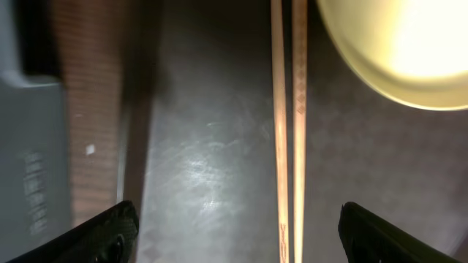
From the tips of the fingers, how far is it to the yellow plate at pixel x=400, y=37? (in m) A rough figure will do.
0.14 m
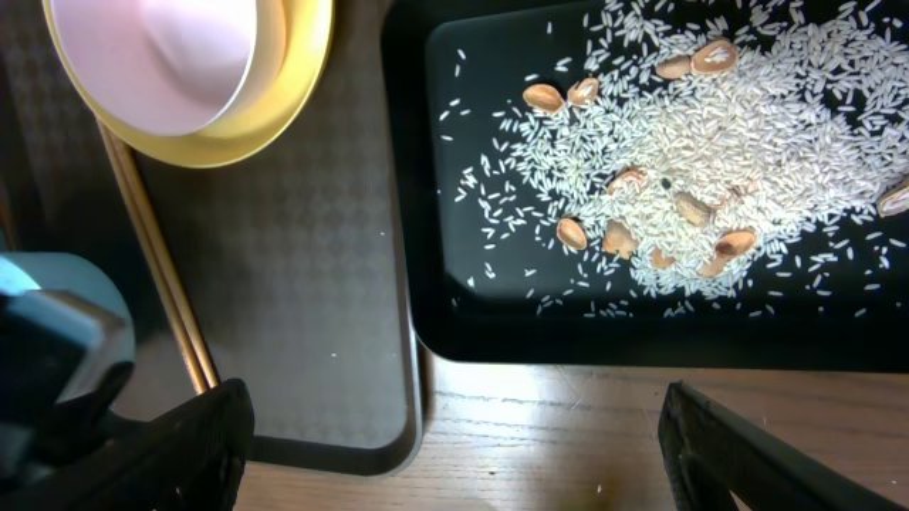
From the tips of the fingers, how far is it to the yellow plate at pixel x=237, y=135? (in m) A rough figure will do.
0.24 m
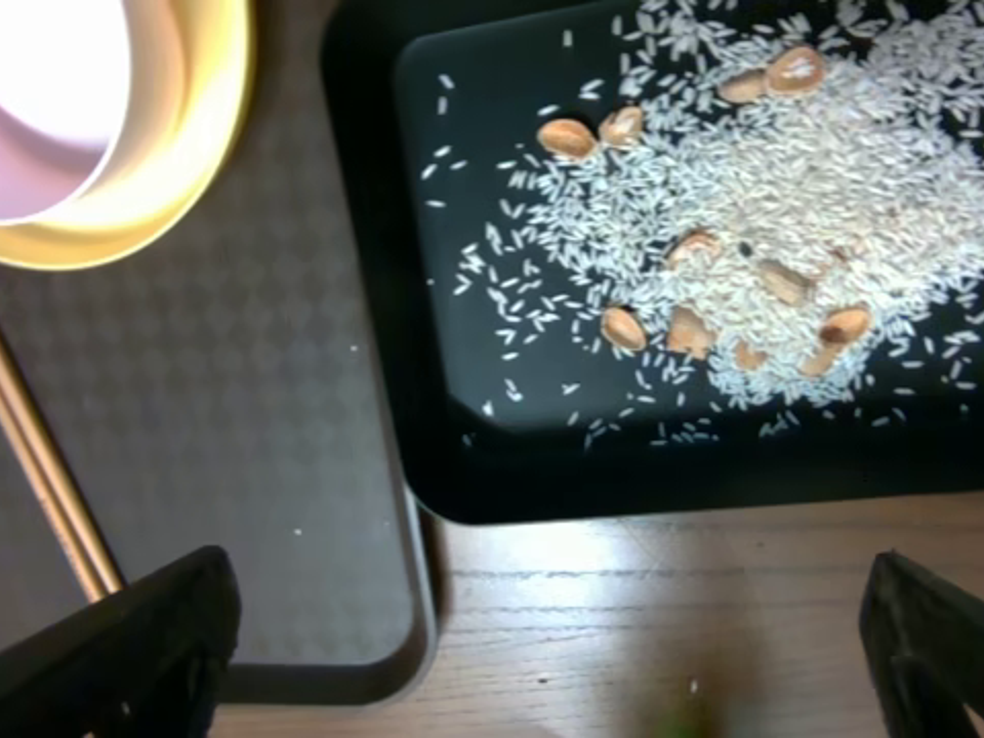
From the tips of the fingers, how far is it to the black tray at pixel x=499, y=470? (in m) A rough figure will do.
0.18 m
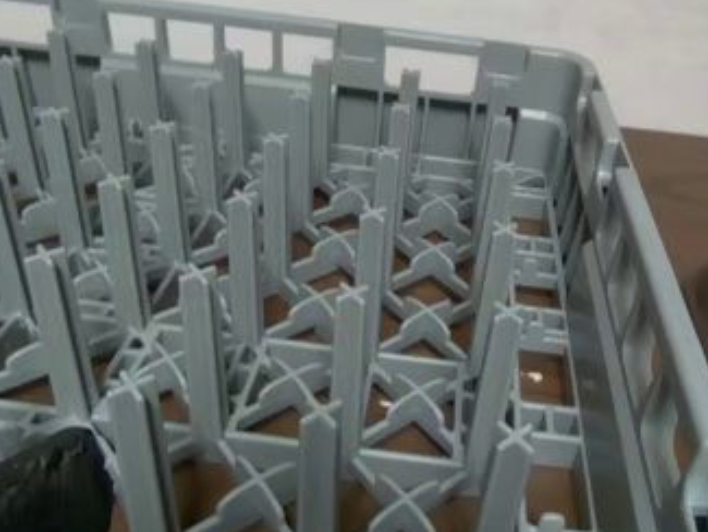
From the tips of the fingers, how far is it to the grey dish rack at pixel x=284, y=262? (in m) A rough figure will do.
0.28 m
